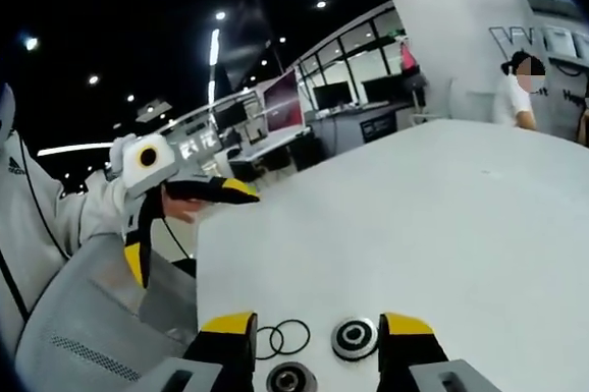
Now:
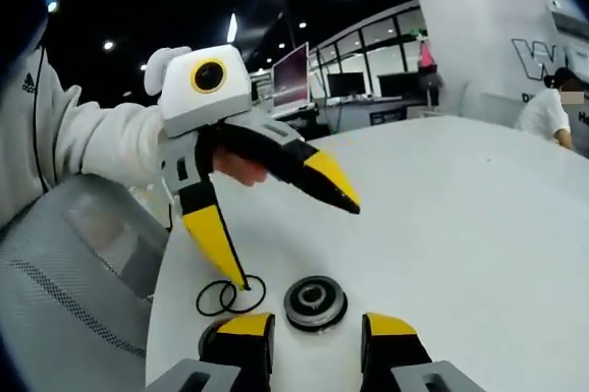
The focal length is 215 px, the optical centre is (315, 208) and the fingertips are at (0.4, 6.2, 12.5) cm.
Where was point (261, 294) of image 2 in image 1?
[306, 336]
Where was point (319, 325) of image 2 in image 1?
[361, 356]
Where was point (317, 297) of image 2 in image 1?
[358, 335]
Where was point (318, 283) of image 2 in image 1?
[357, 324]
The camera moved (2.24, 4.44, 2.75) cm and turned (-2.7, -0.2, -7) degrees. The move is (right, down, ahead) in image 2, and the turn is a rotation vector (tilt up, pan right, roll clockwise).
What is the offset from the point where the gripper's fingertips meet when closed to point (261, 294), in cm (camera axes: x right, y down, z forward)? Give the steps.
Match in image 1: (306, 336)
Lens distortion: significant, but it mostly cancels in the depth
Without the rotation = (306, 336) rotated by (2.7, 0.2, 7) degrees = (292, 321)
Shift in x = 292 - 261 = 31 px
Pixels from centre = 292 - 315 = -23 px
Depth = (focal length * move right - pixels from centre * move ahead) / shift = (215 * 2.24 - (-23) * 2.75) / 31 = (481.6 - (-63.25)) / 31 = 544.85 / 31 = 17.6 cm
Right of the camera: about -4.8 cm
Down from the camera: about 7.6 cm
From the fingertips = (right, down, depth) - fingertips = (-4.8, 7.6, 17.6) - (0.4, 6.2, 12.5) = (-5.2, 1.4, 5.1) cm
Is that point where the fingertips would close? no
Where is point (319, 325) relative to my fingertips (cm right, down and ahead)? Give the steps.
Match in image 1: (361, 356)
Lens distortion: too large to triangulate
Depth by eye: about 12.2 cm
Right of the camera: about 0.3 cm
Down from the camera: about 7.3 cm
From the fingertips = (right, down, depth) - fingertips = (0.3, 7.3, 12.2) - (0.4, 6.2, 12.5) = (-0.1, 1.1, -0.3) cm
Is that point where the fingertips would close? maybe
